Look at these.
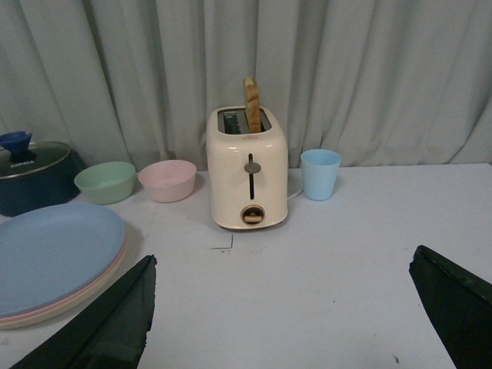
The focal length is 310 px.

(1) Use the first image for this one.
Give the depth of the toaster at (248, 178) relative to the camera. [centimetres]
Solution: 46.5
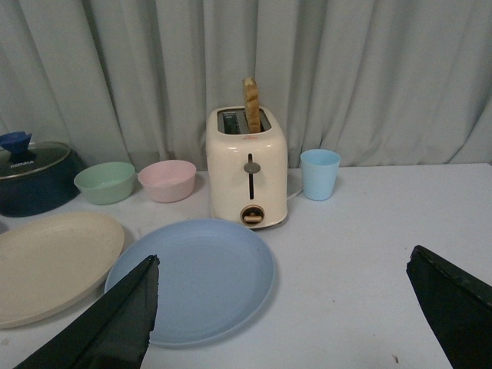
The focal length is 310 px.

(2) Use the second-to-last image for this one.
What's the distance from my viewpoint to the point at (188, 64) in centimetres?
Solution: 56.7
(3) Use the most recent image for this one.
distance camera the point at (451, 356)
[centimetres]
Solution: 8.3
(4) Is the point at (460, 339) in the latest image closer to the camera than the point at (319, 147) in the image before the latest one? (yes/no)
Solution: Yes.
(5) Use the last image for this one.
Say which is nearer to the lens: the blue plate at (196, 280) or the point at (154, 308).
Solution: point at (154, 308)
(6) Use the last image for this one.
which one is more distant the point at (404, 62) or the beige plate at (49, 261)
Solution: point at (404, 62)
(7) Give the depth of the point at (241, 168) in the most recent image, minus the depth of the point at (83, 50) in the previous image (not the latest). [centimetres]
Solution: -9.1
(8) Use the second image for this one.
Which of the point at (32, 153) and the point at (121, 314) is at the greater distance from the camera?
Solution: point at (32, 153)
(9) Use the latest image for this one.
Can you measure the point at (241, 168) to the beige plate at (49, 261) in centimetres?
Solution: 32.7
